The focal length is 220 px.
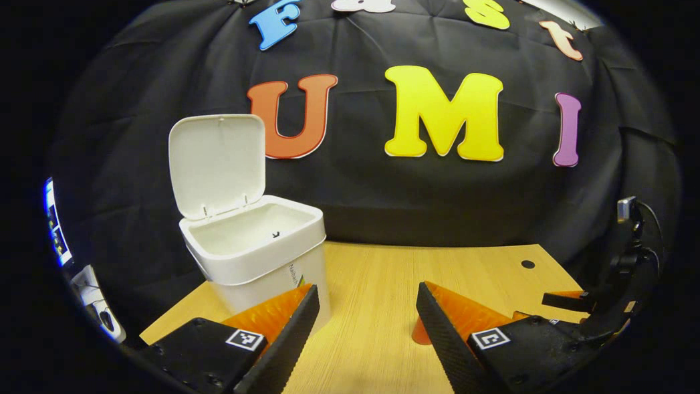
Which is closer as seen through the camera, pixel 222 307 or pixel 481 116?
pixel 222 307

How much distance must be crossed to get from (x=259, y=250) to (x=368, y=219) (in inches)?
17.60

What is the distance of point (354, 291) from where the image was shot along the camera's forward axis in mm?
484

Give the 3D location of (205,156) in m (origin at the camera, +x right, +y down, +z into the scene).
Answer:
(-0.238, -0.074, 0.287)

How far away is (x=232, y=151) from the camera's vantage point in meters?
0.332

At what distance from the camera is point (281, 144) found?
2.001ft

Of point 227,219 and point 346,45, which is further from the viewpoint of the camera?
point 346,45

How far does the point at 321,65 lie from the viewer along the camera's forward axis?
1.732ft

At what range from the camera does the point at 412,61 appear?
46.0 cm

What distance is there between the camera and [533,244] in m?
0.576

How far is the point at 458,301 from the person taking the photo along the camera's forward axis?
0.100m

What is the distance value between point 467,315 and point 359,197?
53.3cm

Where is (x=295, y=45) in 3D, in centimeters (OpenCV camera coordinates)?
(-19.9, -56.5, 52.0)

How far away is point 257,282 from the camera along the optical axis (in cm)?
22.2

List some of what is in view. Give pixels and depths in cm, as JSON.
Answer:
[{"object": "tabletop", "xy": [381, 273], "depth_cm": 55.8}, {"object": "white garbage bin", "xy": [261, 260], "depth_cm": 22.3}, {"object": "black cloth wall", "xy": [374, 200], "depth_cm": 60.5}]

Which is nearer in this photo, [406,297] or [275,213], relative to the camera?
[275,213]

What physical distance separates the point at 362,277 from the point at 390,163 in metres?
0.358

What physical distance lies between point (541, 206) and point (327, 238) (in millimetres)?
747
